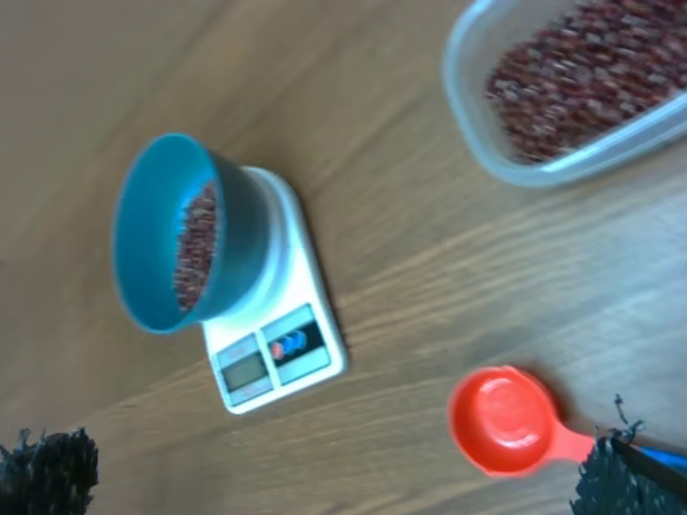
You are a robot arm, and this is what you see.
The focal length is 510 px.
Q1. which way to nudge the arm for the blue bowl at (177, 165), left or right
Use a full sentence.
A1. Relative to the gripper, the blue bowl at (177, 165) is on the left.

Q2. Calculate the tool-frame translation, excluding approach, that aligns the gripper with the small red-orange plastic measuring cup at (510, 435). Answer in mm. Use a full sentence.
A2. The in-plane displacement from the gripper axis to the small red-orange plastic measuring cup at (510, 435) amounts to 103 mm right and 147 mm down.

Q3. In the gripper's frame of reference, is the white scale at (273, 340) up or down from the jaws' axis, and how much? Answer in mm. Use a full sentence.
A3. The up/down offset of the white scale at (273, 340) from the tool axis, in the gripper's own frame, is 165 mm down.

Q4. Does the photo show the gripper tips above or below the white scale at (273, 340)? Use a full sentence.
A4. The gripper tips appear below the white scale at (273, 340) in the photo.

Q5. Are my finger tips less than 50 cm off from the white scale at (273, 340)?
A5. yes

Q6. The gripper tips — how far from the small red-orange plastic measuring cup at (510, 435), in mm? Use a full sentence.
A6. The straight-line distance between the gripper tips and the small red-orange plastic measuring cup at (510, 435) is 248 mm.

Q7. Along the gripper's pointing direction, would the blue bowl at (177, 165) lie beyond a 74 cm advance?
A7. no

